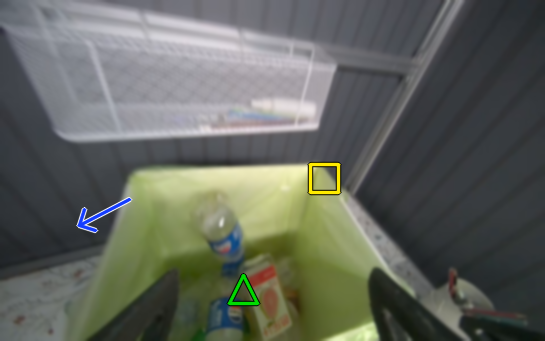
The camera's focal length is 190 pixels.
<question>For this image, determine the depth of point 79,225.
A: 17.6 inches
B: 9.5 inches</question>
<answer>A</answer>
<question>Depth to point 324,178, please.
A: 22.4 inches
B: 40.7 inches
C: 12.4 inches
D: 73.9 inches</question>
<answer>C</answer>
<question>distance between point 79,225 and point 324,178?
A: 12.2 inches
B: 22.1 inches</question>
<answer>B</answer>
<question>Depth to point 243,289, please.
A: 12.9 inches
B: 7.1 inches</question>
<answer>A</answer>
